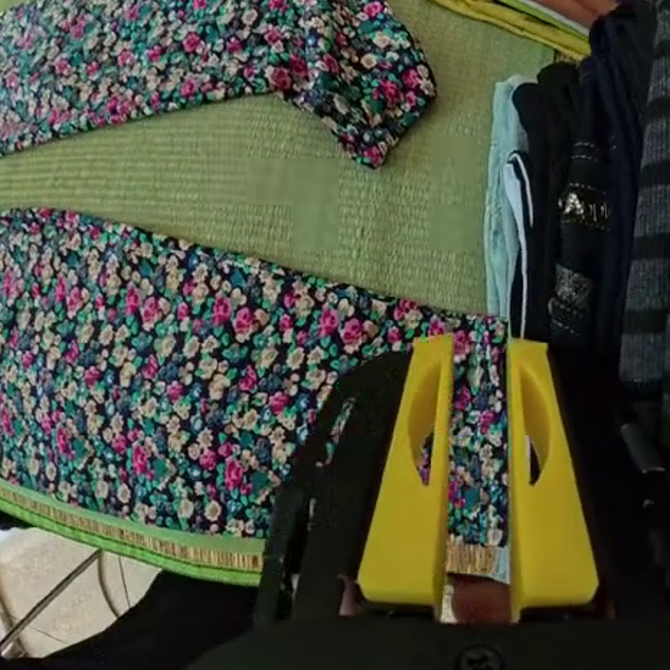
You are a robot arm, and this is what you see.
[INFO] point <301, 150> depth estimate: 293 mm
[INFO] depth at point <339, 234>: 291 mm
[INFO] distance from point <306, 39> to point <313, 185>: 118 mm
[INFO] camera-to-point <313, 185> distance: 293 mm
[INFO] point <186, 382> camera distance: 298 mm
[INFO] additional distance point <329, 360> beyond point <375, 430>: 205 mm
[INFO] estimated depth of point <306, 39>: 275 mm
